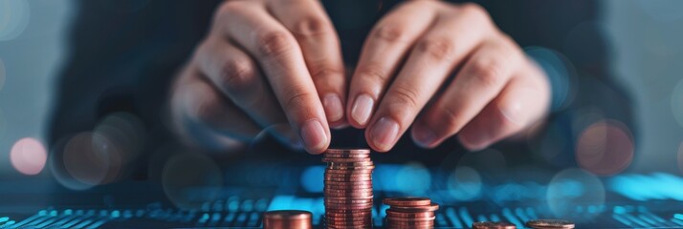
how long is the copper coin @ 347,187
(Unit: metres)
0.020
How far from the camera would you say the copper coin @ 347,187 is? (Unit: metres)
0.357
